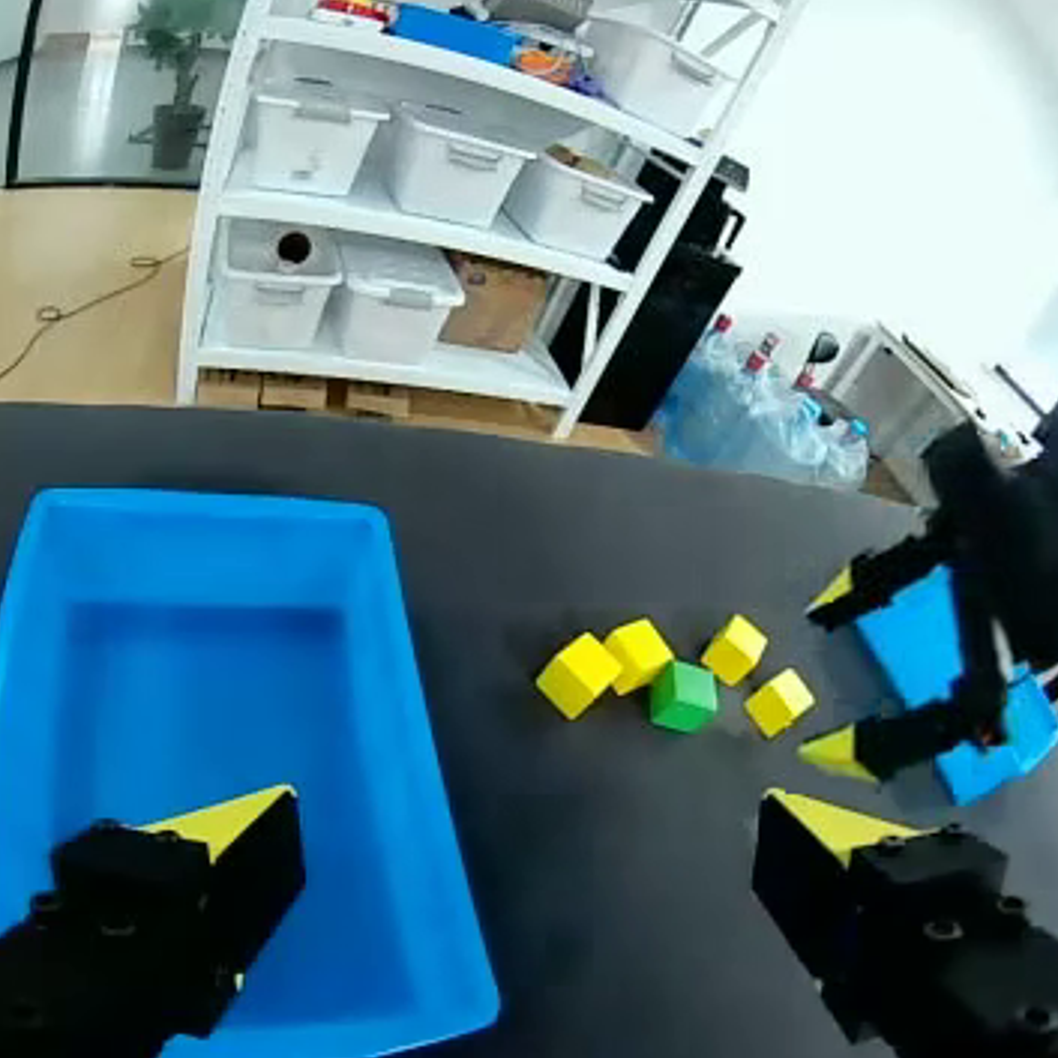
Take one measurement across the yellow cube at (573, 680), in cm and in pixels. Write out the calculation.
Physical size: about 4.1 cm
Edge pixels: (552, 702), (605, 649)
Size in the image = sqrt((605 - 552)^2 + (702 - 649)^2) = 75 px
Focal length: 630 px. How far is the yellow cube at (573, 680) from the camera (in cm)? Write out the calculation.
Depth = focal length * physical size / size in the image = 630 * 4.1 / 75 = 34.4 cm
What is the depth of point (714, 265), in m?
1.640
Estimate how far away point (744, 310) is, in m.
2.185
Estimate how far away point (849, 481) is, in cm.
180.5
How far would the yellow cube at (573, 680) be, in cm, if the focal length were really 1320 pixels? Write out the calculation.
Depth = focal length * physical size / size in the image = 1320 * 4.1 / 75 = 72.2 cm
